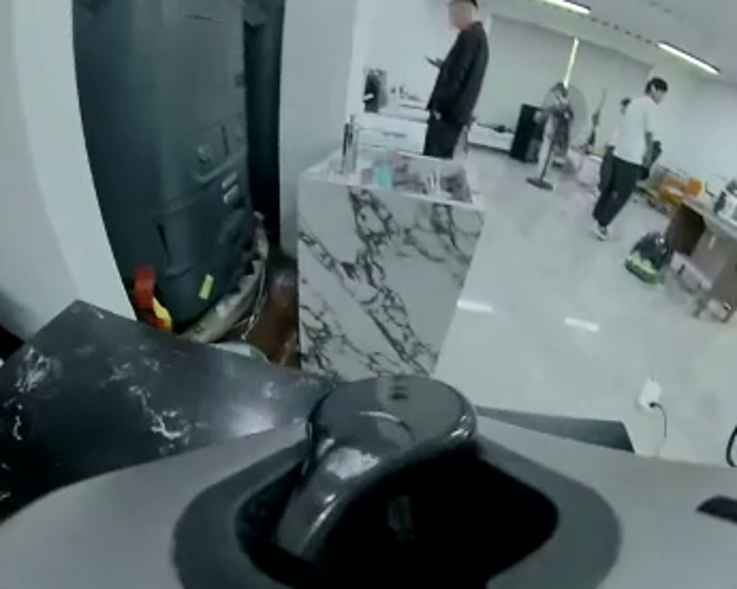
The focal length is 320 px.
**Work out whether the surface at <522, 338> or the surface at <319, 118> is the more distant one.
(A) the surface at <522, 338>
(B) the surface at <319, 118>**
A

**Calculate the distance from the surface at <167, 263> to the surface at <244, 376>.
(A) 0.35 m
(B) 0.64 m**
B

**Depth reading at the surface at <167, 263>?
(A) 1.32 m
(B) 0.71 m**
B

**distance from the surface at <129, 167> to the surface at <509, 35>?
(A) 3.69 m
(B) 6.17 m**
B

